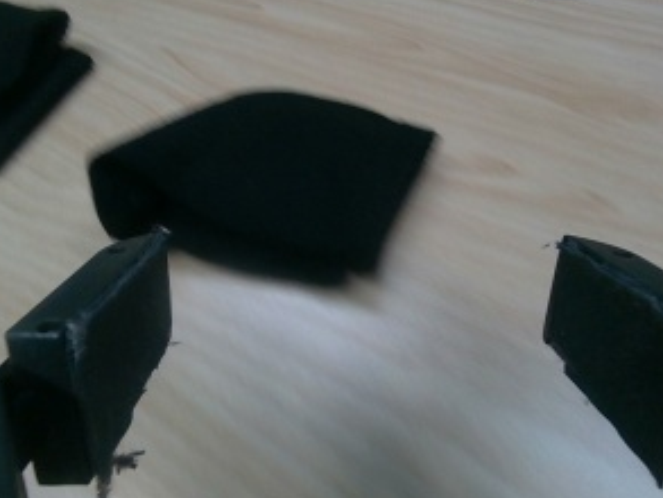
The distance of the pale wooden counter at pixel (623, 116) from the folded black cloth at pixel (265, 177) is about 6 in.
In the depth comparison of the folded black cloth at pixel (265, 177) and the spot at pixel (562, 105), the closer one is the folded black cloth at pixel (265, 177).
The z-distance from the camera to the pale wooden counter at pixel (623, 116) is 9 in.
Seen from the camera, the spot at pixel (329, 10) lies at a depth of 11 in.
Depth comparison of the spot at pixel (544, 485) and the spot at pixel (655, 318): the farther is the spot at pixel (544, 485).
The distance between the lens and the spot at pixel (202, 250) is 7 in.
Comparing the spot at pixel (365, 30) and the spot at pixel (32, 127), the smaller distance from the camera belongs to the spot at pixel (32, 127).
